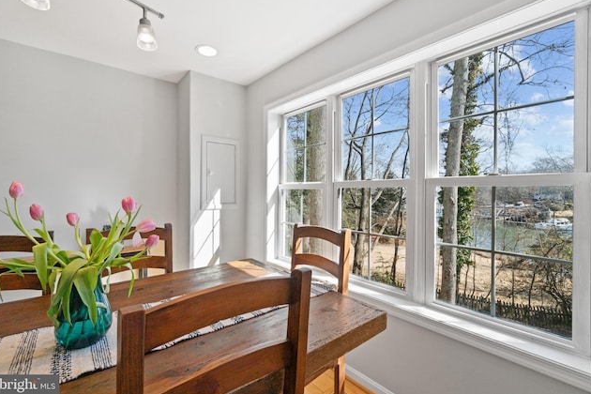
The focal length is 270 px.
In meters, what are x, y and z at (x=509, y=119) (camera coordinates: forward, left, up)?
(1.35, -1.08, 0.39)

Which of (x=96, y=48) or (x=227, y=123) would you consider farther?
(x=227, y=123)

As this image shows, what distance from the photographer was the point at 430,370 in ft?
4.79

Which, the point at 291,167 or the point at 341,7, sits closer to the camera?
the point at 341,7

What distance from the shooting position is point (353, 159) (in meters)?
2.08

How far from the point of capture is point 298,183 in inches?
99.9

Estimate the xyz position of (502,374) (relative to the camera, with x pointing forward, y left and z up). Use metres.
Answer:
(1.23, -0.95, -0.82)

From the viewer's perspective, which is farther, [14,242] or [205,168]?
[205,168]

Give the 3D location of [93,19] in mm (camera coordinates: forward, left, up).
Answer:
(1820, 1392, 1224)

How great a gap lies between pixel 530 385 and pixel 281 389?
115 cm

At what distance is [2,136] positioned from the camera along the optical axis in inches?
81.9

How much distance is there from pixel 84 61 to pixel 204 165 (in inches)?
54.0

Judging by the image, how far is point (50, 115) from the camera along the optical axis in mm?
2252

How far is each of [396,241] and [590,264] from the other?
2.85 feet

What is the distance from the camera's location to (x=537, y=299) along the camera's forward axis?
4.12ft

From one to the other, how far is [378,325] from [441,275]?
74cm

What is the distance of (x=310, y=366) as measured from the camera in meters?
0.83

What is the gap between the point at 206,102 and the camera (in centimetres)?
268

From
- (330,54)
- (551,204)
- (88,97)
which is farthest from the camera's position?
(88,97)

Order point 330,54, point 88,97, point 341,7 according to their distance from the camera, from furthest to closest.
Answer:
point 88,97 → point 330,54 → point 341,7

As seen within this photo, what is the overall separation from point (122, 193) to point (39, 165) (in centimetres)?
63

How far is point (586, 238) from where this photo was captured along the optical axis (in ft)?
3.68

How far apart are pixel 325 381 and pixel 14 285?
180 cm
